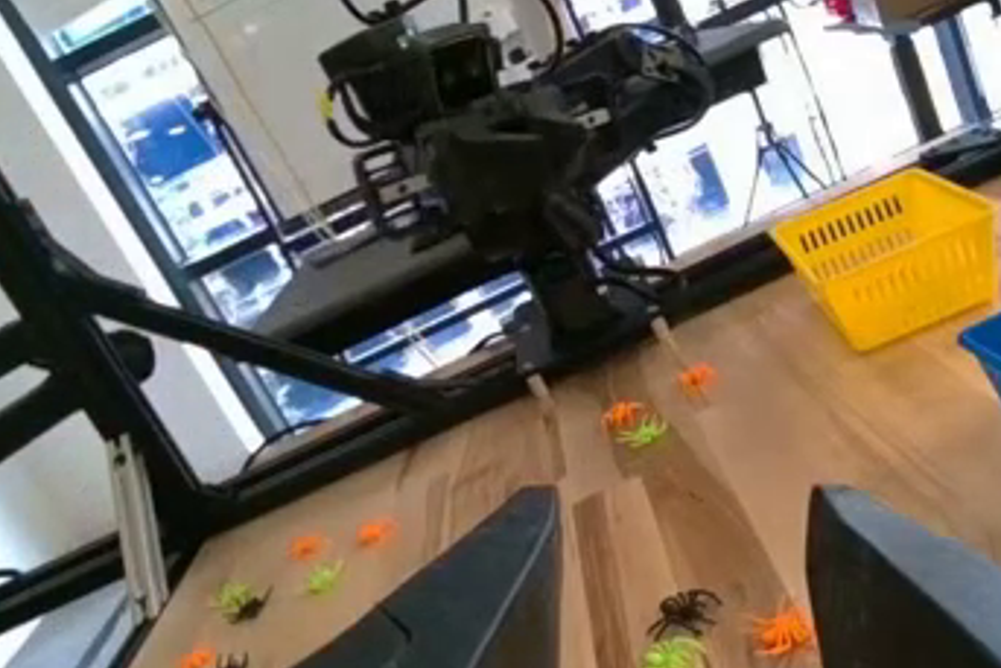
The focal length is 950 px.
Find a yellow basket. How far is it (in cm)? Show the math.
Location: (923, 249)
Endpoints: (811, 295), (990, 216)
Span in the image = √((990 - 811)² + (295 - 216)²) = 196 px
Real span ≈ 10.8 cm
Depth = focal length × real span / span in the image = 950 × 10.8 / 196 = 52.3 cm
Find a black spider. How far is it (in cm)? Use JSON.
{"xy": [684, 608], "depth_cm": 42.1}
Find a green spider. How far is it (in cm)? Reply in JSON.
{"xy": [669, 663], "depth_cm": 39.3}
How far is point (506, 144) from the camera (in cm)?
55.7
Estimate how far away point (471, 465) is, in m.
0.680
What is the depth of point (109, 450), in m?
0.745
